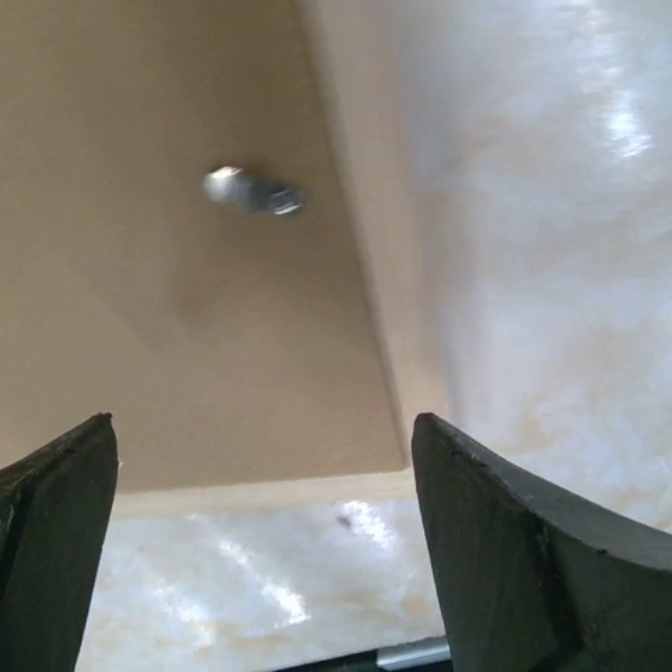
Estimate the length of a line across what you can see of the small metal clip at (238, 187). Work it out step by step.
Actual size ≈ 2.4 cm
Edge pixels: (205, 177), (299, 208)
Size in pixels = √((299 − 205)² + (208 − 177)²) = 99 px
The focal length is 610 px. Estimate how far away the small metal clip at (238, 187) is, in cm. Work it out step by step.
Distance from the camera = focal length × actual size / size in pixels = 610 × 2.4 / 99 = 14.8 cm
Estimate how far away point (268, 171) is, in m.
0.140
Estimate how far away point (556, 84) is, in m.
0.138
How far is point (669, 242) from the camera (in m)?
0.155
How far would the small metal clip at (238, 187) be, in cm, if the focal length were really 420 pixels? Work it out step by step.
Distance from the camera = focal length × actual size / size in pixels = 420 × 2.4 / 99 = 10.2 cm
